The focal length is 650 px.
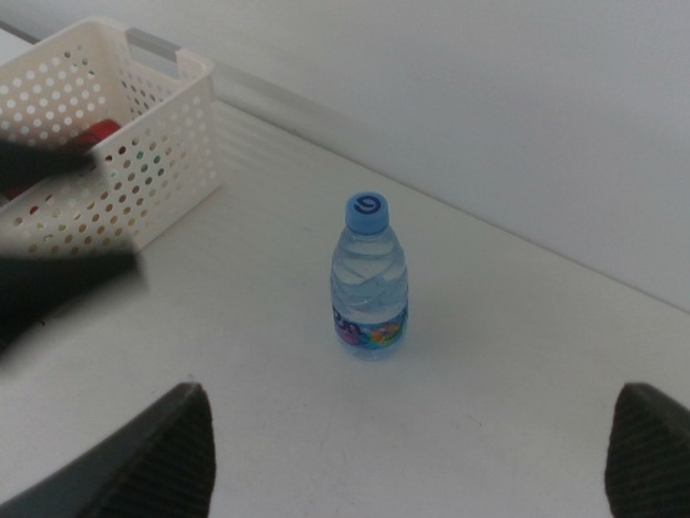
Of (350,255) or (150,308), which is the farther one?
(150,308)

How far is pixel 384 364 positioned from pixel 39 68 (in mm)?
452

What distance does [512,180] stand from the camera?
65.2cm

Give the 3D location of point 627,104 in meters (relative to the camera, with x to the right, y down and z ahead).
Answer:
(0.228, -0.125, 0.517)

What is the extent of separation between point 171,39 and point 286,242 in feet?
1.22

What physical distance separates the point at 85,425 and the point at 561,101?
19.16 inches

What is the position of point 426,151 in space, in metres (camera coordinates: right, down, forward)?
(0.088, -0.117, 0.704)

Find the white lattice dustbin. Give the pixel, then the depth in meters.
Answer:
[132,158], 0.594 meters

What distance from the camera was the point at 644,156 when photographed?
53.9 centimetres

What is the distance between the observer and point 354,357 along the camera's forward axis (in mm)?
591

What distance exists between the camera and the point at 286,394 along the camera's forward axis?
1.857 ft

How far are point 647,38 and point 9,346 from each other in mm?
455

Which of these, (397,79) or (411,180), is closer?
(397,79)

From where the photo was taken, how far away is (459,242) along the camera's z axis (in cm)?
69.0

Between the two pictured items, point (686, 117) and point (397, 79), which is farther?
point (397, 79)

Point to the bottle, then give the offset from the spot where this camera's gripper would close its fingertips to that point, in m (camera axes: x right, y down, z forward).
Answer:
(370,276), offset (0.007, -0.018, 0.379)

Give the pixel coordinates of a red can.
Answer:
(98, 135)

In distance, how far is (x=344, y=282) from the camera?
511 mm

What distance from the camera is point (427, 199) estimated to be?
732 mm

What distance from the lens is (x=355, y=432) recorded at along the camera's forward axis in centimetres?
54.7
